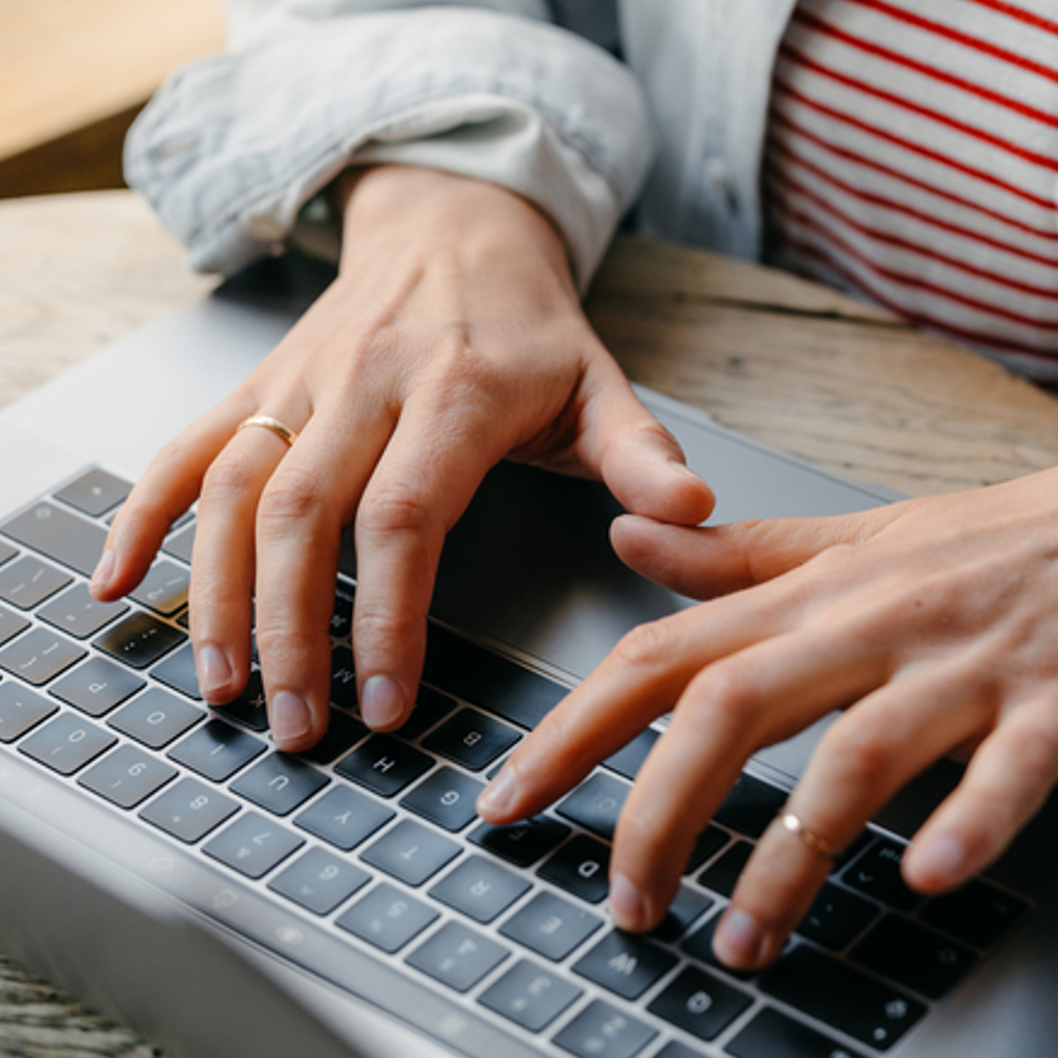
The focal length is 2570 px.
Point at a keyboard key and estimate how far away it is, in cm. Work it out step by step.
Pixel: (841, 998)
Edges: (769, 967), (911, 1027)
Apparent size = √((911 − 769)² + (1027 − 967)²) = 154 px
Actual size ≈ 3.1 cm
Depth = focal length × actual size / apparent size = 2570 × 3.1 / 154 = 51.7 cm
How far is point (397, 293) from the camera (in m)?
0.682
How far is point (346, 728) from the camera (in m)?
0.582
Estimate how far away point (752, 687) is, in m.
0.540
